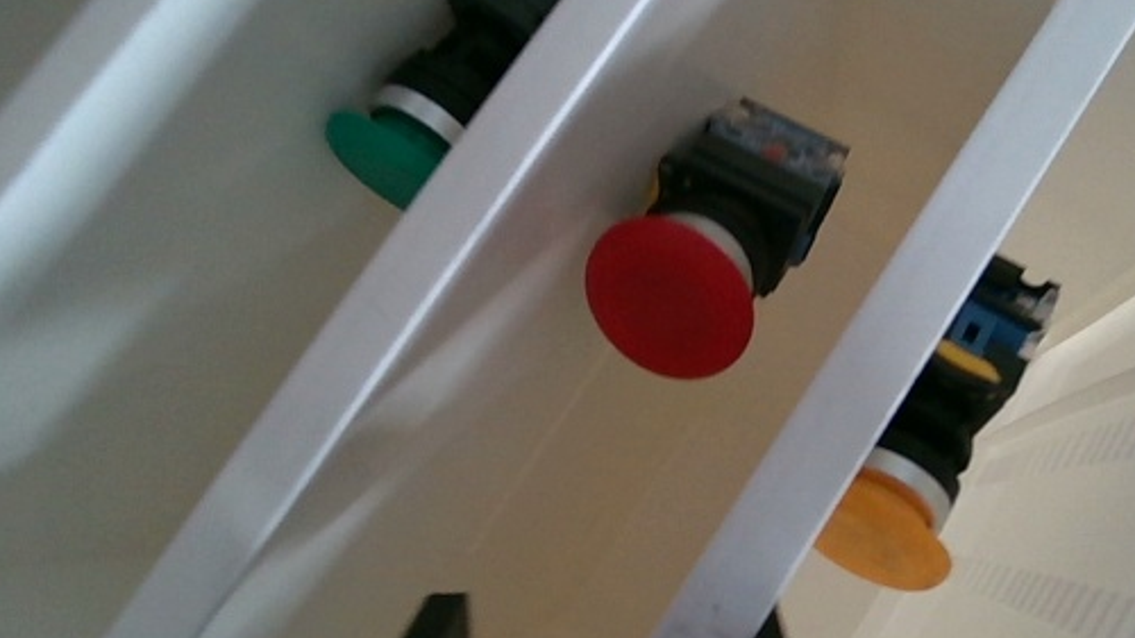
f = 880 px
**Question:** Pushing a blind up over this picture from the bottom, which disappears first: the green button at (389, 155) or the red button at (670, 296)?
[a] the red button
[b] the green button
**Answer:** a

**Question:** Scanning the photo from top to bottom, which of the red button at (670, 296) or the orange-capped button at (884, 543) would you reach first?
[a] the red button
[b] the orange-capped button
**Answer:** a

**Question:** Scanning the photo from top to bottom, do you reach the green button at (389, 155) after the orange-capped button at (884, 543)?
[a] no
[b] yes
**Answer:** a

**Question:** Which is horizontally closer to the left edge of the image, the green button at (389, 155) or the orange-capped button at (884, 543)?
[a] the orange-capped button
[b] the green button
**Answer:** b

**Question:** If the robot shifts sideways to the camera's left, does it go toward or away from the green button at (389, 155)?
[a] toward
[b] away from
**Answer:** a

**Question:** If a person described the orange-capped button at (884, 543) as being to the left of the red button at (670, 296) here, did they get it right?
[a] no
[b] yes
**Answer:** a

